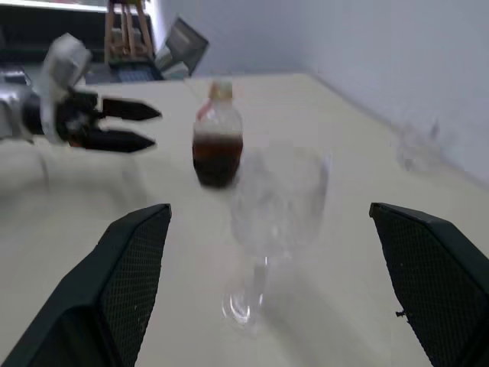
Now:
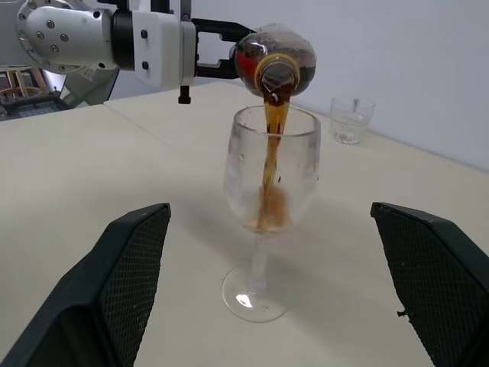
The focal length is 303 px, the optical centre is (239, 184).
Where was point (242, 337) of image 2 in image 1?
[225, 340]
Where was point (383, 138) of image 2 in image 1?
[458, 174]
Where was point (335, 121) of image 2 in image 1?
[404, 146]
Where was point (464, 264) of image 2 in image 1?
on the gripper
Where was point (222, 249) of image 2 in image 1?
[238, 254]
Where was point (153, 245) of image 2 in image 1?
on the gripper
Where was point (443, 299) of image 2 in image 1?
on the gripper
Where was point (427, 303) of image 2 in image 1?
on the gripper
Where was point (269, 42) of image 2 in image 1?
moved
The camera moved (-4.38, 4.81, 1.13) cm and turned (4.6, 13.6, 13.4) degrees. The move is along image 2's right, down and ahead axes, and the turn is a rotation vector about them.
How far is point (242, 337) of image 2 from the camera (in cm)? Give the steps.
In image 1: (225, 340)
Lens distortion: small
Without the rotation = (225, 340) rotated by (-4.6, -13.6, -13.4) degrees = (192, 384)
Shift in x = 192 − 242 = -50 px
Pixels from centre = 192 − 239 = -47 px
Depth = (focal length × move right − pixels from centre × move ahead) / shift = (303 × (-4.38) − (-47) × 1.13) / (-50) = (-1327.14 − (-53.11)) / (-50) = -1274.03 / (-50) = 25.5 cm
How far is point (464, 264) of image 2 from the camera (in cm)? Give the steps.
In image 1: it moves with the camera, so can't triangulate
Depth by eye ≈ 6.3 cm
